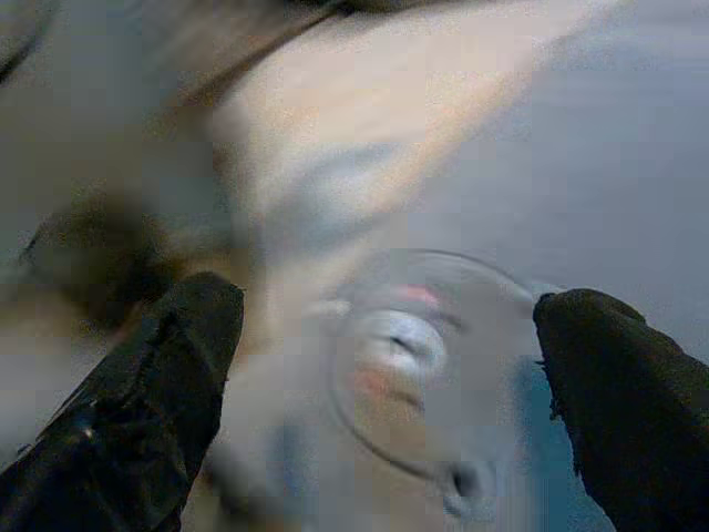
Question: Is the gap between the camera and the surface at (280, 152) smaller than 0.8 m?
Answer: yes

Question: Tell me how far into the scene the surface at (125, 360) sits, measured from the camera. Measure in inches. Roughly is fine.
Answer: 3 in

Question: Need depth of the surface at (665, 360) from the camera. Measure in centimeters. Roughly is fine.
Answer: 7 cm

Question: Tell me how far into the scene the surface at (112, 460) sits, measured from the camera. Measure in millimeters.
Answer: 59 mm

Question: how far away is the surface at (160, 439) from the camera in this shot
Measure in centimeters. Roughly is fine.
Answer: 7 cm

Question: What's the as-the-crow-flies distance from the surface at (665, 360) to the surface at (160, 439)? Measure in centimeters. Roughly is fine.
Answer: 8 cm

